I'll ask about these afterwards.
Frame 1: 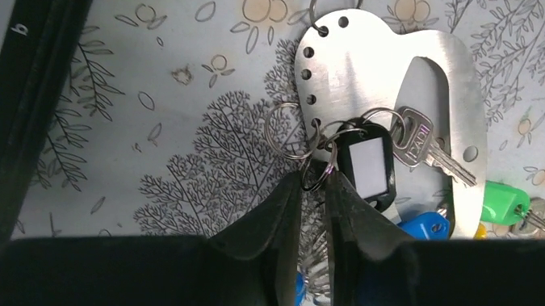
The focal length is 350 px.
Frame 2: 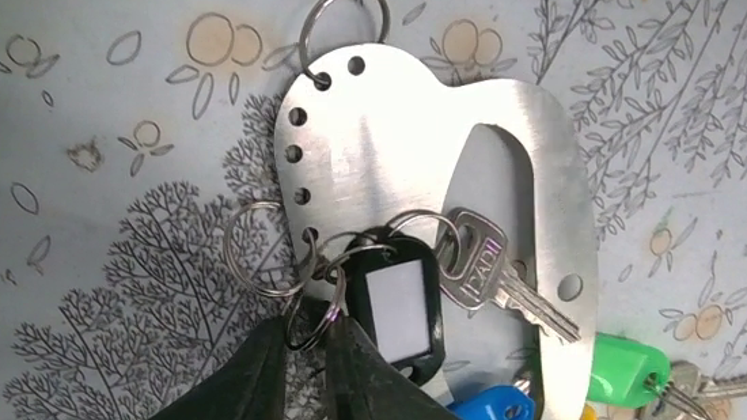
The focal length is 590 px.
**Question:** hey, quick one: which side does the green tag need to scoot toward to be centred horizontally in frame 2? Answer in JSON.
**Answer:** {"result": "left"}

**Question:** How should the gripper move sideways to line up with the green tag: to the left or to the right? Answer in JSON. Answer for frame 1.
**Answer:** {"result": "right"}

